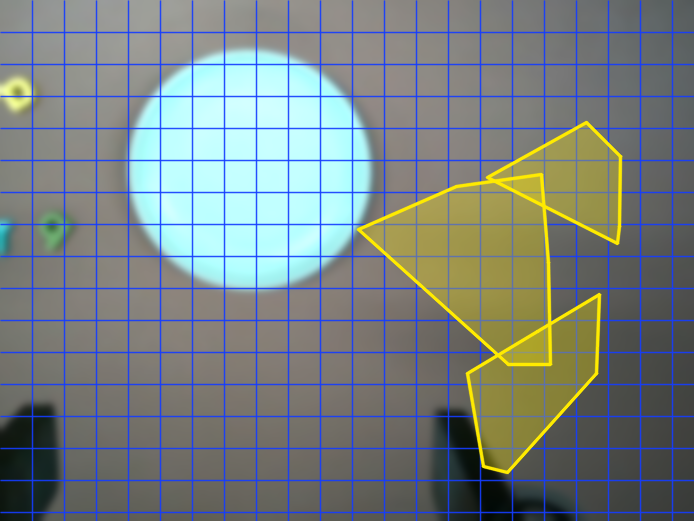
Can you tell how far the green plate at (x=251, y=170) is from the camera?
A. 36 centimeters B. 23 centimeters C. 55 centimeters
C.
